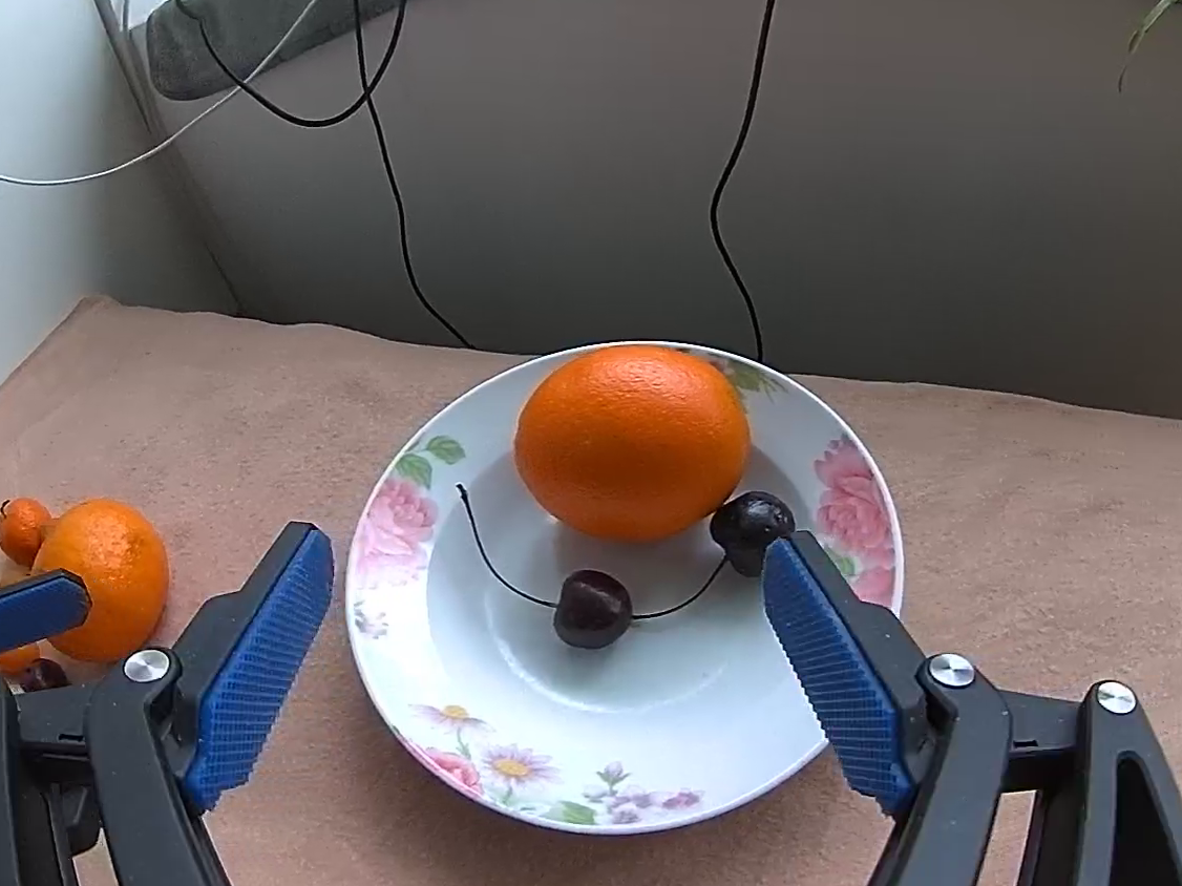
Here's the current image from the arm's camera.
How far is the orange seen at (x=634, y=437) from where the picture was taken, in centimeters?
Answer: 18.6
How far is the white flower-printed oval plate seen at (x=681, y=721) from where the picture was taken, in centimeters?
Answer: 16.6
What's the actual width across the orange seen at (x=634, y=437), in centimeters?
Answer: 7.4
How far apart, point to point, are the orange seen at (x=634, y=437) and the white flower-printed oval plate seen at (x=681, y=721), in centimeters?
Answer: 8.7
